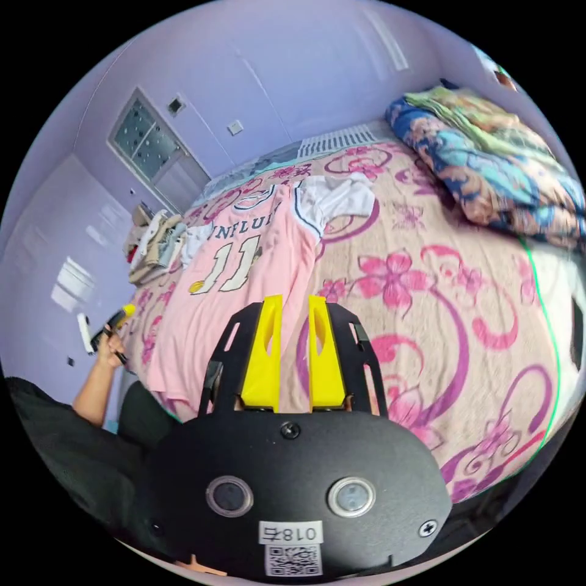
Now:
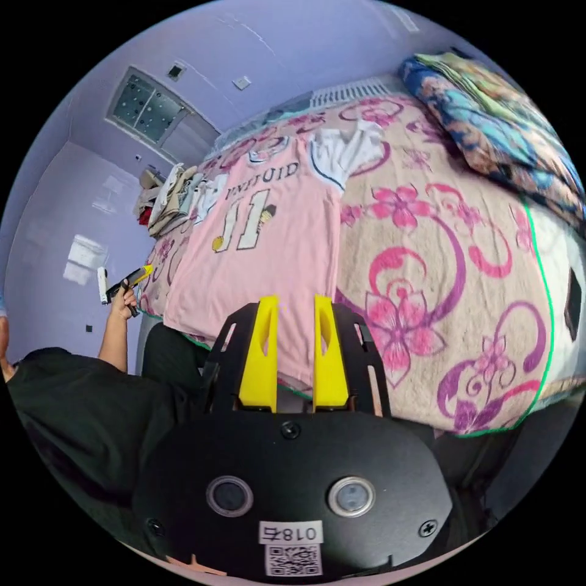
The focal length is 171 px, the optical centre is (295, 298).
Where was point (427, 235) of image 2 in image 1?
[424, 316]
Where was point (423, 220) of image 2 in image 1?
[419, 296]
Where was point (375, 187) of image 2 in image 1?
[362, 255]
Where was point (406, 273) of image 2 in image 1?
[399, 367]
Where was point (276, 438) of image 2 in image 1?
on the gripper
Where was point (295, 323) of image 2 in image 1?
hidden
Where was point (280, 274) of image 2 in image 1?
hidden
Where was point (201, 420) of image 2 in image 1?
on the gripper
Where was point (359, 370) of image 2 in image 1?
on the gripper
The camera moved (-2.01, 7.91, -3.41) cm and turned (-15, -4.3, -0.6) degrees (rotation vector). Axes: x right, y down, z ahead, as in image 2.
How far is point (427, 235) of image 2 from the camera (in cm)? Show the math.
Same point in image 1: (424, 316)
Lens distortion: too large to triangulate
Estimated depth ≈ 22.4 cm
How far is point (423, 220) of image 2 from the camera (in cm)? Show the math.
Same point in image 1: (419, 296)
Lens distortion: too large to triangulate
Estimated depth ≈ 23.1 cm
